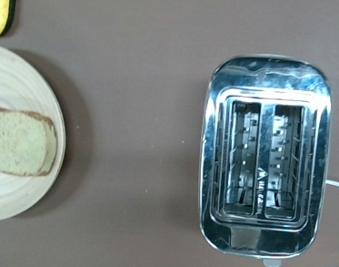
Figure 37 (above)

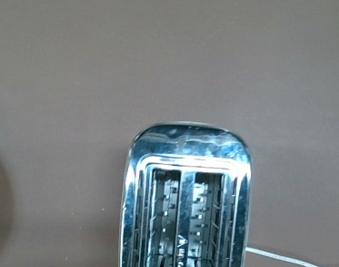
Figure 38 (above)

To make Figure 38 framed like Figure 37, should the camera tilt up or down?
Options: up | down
down
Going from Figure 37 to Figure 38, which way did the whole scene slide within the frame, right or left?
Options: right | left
left
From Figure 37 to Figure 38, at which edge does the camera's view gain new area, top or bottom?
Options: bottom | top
top
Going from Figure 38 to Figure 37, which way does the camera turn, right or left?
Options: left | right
left
